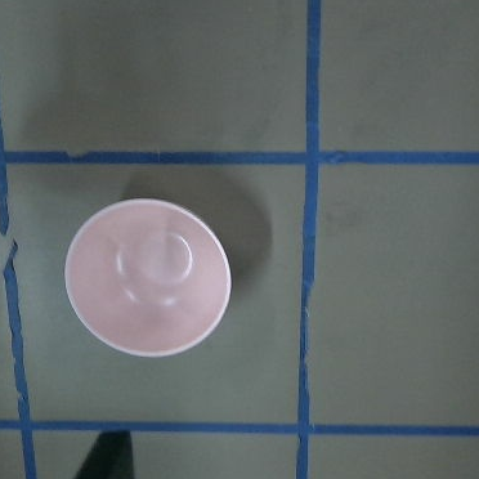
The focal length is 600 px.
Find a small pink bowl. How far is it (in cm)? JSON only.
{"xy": [148, 268], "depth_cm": 48.7}
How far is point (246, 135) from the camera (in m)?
0.458
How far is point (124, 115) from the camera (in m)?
0.456
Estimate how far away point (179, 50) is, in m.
0.442
